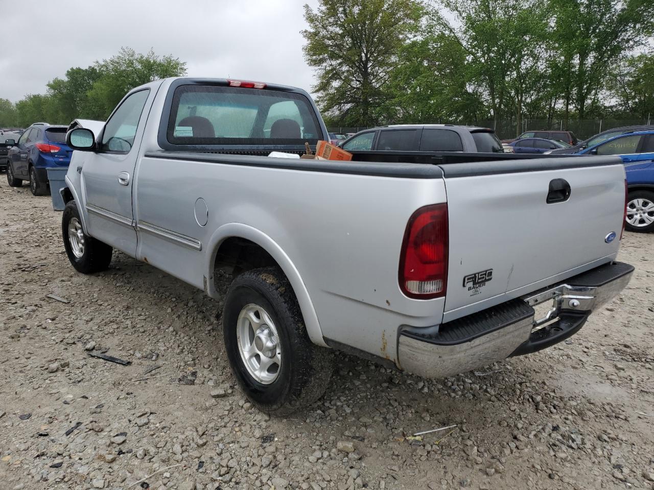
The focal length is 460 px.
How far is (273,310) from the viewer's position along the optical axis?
2387 mm

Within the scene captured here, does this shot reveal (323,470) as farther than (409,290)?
Yes

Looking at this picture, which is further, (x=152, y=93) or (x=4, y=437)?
(x=152, y=93)

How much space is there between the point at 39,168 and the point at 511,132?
29.6 meters

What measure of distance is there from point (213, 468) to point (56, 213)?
8.56 meters

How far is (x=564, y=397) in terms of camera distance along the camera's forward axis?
2904 millimetres

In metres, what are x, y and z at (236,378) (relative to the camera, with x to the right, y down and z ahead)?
(-0.54, 0.81, 2.81)

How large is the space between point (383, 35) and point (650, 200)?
37031 mm

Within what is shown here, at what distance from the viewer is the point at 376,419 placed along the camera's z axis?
8.84 ft

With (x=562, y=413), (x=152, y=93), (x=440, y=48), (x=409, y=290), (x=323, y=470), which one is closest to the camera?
(x=409, y=290)

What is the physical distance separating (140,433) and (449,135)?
693 centimetres

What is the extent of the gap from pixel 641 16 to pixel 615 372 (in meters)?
35.2

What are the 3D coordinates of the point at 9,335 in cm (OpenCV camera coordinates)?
(-250, 71, 367)

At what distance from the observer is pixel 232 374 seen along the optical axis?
10.3 ft

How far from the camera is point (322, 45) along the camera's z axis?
41.5m

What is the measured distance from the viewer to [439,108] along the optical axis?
33.2 m

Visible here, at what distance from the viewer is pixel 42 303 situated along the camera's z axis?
4297mm

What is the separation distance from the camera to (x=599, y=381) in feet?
10.2

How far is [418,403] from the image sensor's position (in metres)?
2.84

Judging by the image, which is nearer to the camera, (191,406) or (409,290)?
(409,290)

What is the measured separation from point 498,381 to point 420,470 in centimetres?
106

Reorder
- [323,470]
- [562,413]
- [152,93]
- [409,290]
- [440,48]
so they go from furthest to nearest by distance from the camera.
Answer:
1. [440,48]
2. [152,93]
3. [562,413]
4. [323,470]
5. [409,290]

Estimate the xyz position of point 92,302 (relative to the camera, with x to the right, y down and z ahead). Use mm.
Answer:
(-2187, 541, 4340)
